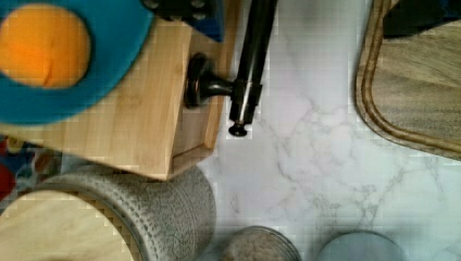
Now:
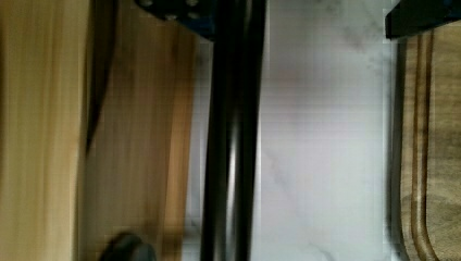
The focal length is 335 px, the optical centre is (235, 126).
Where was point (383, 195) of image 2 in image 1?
[352, 68]
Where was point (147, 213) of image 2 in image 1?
[212, 51]
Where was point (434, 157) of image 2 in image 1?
[385, 44]
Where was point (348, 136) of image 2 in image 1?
[338, 29]
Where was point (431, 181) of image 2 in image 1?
[380, 58]
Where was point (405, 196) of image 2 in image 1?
[362, 65]
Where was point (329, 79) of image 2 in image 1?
out of view
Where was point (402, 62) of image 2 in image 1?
out of view
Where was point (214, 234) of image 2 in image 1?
[248, 52]
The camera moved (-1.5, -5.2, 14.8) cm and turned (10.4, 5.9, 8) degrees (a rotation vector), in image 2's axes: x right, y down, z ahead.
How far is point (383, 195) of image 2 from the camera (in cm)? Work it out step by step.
Match in image 1: (352, 68)
Lens distortion: small
Without the rotation = (352, 68) rotated by (-10.4, -5.9, -8) degrees = (308, 117)
Disparity in y = 117 - 195 = -78 px
Pixels from centre = 117 - 126 = -9 px
Depth = (focal length · move down - pixels from centre · move ahead) / disparity = (335 · (-5.2) - (-9) · 14.8) / (-78) = (-1742 - (-133.2)) / (-78) = -1608.8 / (-78) = 20.6 cm
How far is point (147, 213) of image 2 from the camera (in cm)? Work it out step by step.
Match in image 1: (212, 51)
Lens distortion: small
Without the rotation = (212, 51) rotated by (-10.4, -5.9, -8) degrees = (172, 119)
Disparity in y = 119 - 213 = -94 px
Pixels from centre = 119 - 126 = -7 px
Depth = (focal length · move down - pixels from centre · move ahead) / disparity = (335 · (-5.2) - (-7) · 14.8) / (-94) = (-1742 - (-103.6)) / (-94) = -1638.4 / (-94) = 17.4 cm
